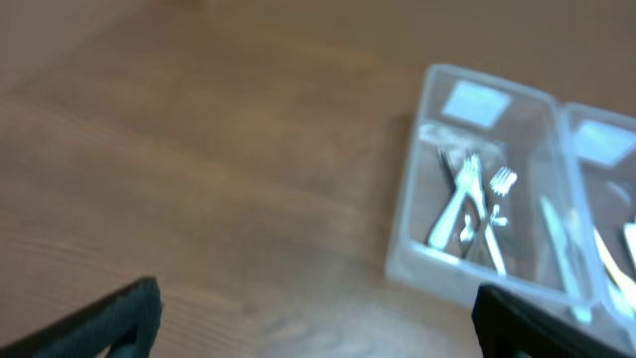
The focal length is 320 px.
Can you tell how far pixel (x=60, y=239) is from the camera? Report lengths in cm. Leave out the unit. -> 35.4
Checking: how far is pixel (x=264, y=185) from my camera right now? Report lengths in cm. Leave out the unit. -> 42.9
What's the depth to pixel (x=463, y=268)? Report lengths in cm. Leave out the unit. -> 28.7
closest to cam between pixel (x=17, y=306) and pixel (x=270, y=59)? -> pixel (x=17, y=306)
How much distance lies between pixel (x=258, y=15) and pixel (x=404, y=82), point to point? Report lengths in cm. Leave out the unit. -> 33.1
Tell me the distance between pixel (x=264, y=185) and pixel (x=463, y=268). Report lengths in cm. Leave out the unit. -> 25.6
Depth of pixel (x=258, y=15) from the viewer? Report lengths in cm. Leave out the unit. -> 66.5
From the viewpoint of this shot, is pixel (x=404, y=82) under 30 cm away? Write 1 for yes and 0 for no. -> 0
